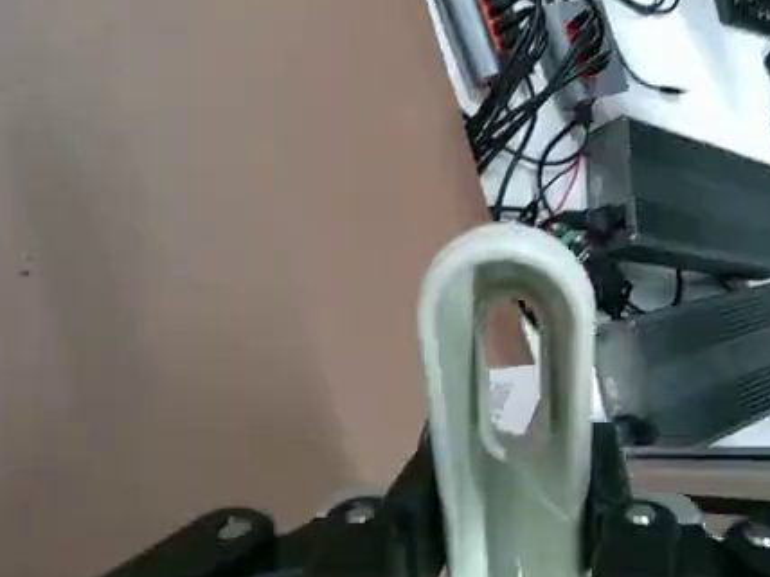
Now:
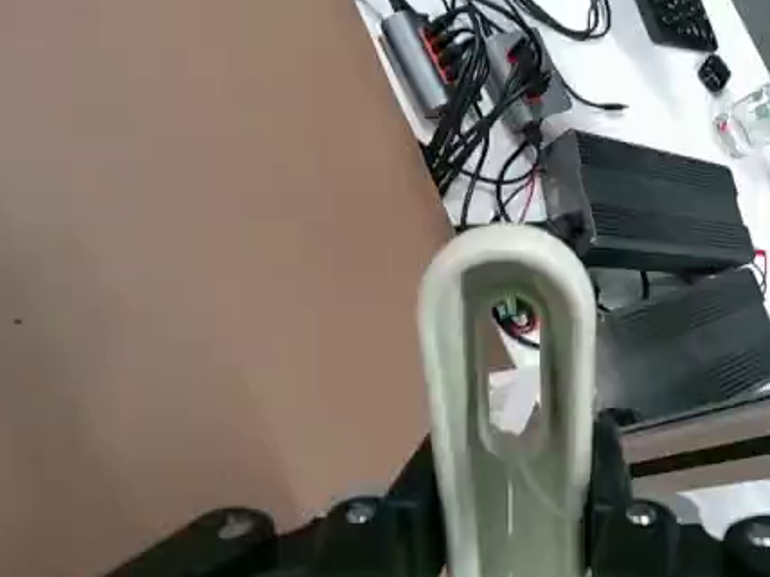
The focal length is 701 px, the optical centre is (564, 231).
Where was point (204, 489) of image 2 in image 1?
[201, 463]
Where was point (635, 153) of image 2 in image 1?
[687, 147]
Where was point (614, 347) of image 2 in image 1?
[639, 352]
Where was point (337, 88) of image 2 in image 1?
[383, 47]
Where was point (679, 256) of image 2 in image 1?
[718, 260]
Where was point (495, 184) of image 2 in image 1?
[537, 164]
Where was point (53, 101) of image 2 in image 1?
[83, 36]
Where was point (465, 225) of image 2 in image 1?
[500, 206]
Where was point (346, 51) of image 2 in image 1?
[397, 6]
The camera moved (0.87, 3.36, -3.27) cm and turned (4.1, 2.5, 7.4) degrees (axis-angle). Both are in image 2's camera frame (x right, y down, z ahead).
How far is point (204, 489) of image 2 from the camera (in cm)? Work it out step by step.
Same point in image 1: (201, 463)
Lens distortion: small
Corrected for the turn = (201, 463) rotated by (-4.1, -2.5, -7.4) degrees = (188, 576)
Parallax in y = 576 - 489 = 87 px
Pixels from centre = 576 - 231 = 345 px
Depth = (focal length × move down - pixels from centre × move ahead) / parallax = (701 × 3.36 - 345 × (-3.27)) / 87 = (2355.36 - (-1128.15)) / 87 = 3483.51 / 87 = 40.0 cm
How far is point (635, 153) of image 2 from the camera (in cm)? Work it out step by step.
Same point in image 1: (687, 147)
Lens distortion: small
Corrected for the turn = (687, 147) rotated by (-4.1, -2.5, -7.4) degrees = (647, 185)
Parallax in y = 185 - 153 = 32 px
Pixels from centre = 185 - 231 = -46 px
Depth = (focal length × move down - pixels from centre × move ahead) / parallax = (701 × 3.36 - (-46) × (-3.27)) / 32 = (2355.36 - 150.42) / 32 = 2204.94 / 32 = 68.9 cm
